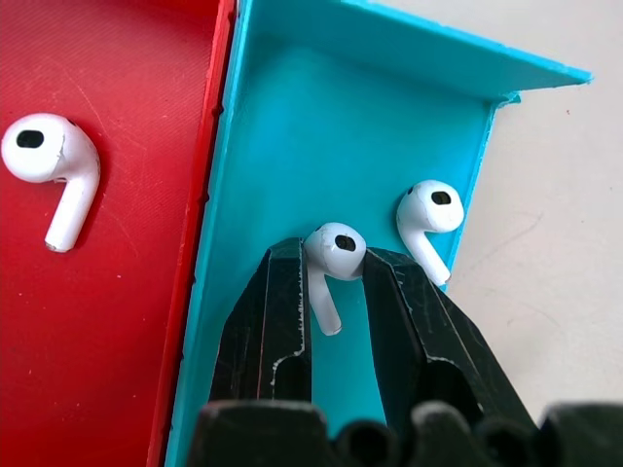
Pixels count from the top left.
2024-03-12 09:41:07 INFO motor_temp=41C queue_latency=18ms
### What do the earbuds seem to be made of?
Smooth, hard plastic

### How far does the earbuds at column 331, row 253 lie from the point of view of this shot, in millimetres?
approx. 98 millimetres

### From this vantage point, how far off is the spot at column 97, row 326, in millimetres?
approx. 107 millimetres

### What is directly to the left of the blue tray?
A red tray is directly to the left of the blue tray.

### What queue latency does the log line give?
The log line gives a queue latency of 18 ms.

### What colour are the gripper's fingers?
The gripper's fingers are black.

